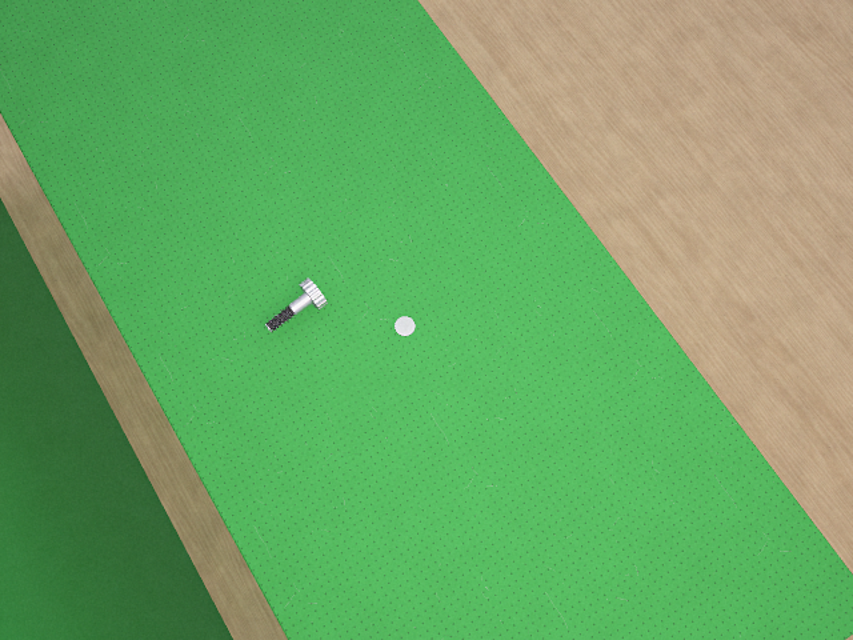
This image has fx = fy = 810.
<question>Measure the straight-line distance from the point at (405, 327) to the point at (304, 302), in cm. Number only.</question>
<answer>12</answer>
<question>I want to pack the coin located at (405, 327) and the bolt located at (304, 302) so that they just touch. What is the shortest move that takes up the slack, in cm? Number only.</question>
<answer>8</answer>
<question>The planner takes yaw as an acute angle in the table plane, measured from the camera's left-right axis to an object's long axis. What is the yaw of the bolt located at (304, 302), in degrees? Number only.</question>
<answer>39</answer>
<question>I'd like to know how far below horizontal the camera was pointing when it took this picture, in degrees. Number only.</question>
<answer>73</answer>
